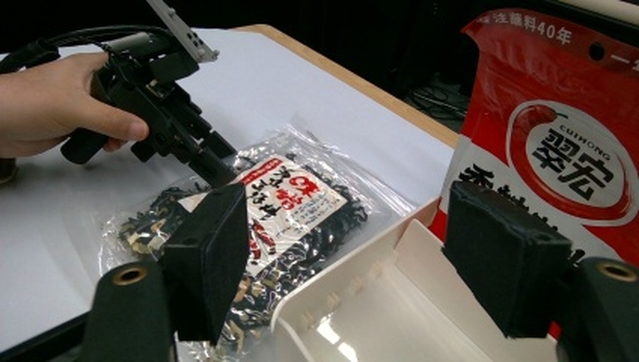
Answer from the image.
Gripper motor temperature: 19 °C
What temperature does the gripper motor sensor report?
The gripper motor sensor reports 19 °C.
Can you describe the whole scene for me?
A hand on the left holds a black mechanical gripper over a clear plastic bag of dark, shredded-looking contents lying on a white tabletop. A white plastic container sits in front, with a red package printed with Chinese characters standing to the right. Two black gripper jaws frame the view in the foreground.
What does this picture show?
It shows packaged goods and a white container at a white table, where a person's hand is holding a black gripper device.
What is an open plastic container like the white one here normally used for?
It is normally used for holding or sorting items.
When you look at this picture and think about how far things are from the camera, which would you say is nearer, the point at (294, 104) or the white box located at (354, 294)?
the white box located at (354, 294)
